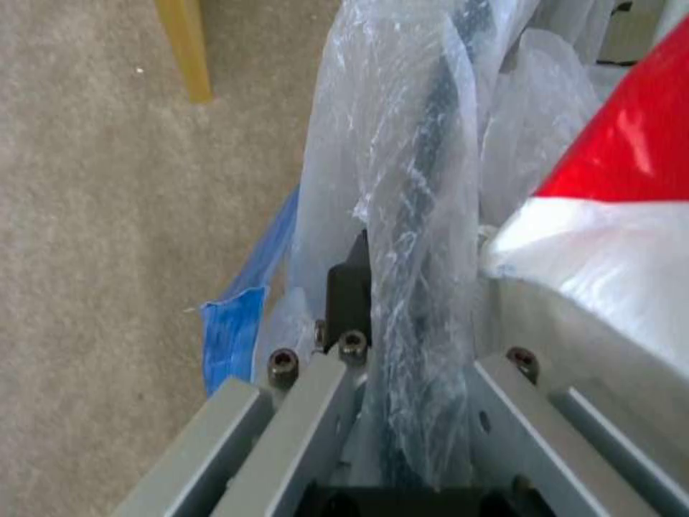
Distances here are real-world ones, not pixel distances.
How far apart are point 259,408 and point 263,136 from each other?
1.258 ft

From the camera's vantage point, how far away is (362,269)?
126 millimetres

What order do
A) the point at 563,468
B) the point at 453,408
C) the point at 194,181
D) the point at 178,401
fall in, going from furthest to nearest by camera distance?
the point at 194,181 → the point at 178,401 → the point at 453,408 → the point at 563,468

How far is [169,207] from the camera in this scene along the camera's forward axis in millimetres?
405

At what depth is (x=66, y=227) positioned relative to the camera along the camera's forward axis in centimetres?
38.7

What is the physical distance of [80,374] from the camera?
1.199 feet

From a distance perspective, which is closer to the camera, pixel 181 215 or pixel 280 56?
pixel 181 215

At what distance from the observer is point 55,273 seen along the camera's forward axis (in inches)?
14.89

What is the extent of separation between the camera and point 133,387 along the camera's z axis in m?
0.370

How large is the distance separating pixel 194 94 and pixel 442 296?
40.7 centimetres

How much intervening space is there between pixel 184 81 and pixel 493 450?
1.387 ft

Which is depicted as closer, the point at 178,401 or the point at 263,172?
the point at 178,401

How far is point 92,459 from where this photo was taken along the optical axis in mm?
354

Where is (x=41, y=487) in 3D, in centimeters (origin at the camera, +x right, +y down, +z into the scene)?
(-29.9, 17.0, 34.5)

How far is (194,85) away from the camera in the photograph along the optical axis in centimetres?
40.4

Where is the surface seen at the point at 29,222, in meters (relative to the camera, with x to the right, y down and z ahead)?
(-0.348, -0.032, 0.384)

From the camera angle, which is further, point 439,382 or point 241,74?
point 241,74

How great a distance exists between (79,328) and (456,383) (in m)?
0.420

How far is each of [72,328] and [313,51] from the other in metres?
0.374

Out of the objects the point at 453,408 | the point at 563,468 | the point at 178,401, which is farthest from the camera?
the point at 178,401

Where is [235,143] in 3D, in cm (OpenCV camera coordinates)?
(-13.2, -10.7, 42.7)

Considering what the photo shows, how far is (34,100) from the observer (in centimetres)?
40.6
